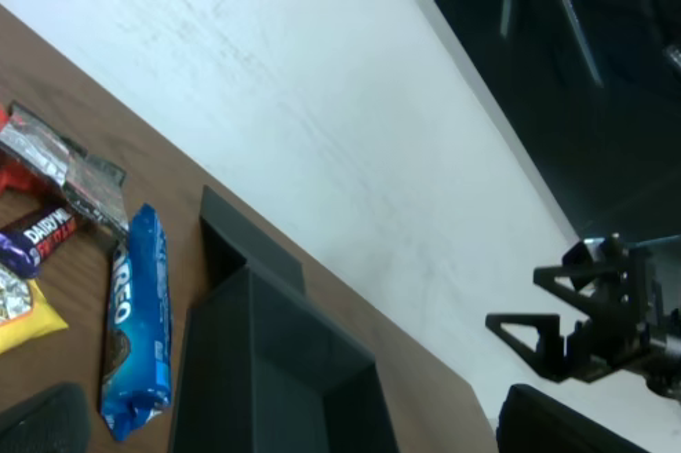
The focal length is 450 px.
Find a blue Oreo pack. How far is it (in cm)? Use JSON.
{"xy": [135, 391], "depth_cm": 27.8}
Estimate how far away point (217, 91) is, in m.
0.618
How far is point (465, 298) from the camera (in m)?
0.931
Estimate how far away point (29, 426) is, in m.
0.076
